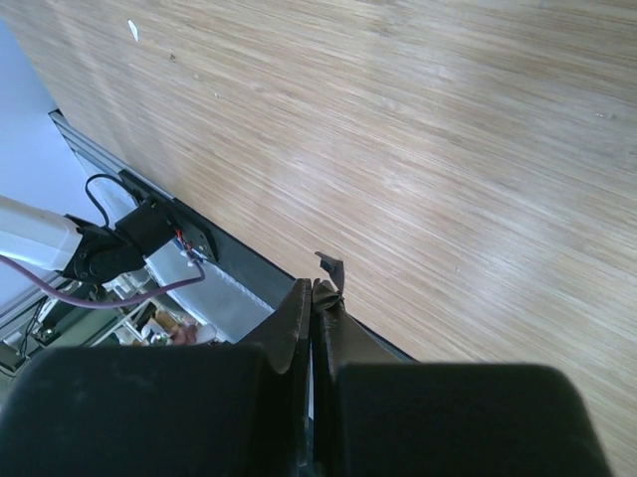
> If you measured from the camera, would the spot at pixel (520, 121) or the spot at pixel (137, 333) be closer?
the spot at pixel (520, 121)
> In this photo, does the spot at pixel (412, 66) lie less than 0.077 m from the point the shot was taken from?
no
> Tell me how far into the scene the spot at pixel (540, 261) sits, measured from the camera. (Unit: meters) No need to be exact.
0.19 m
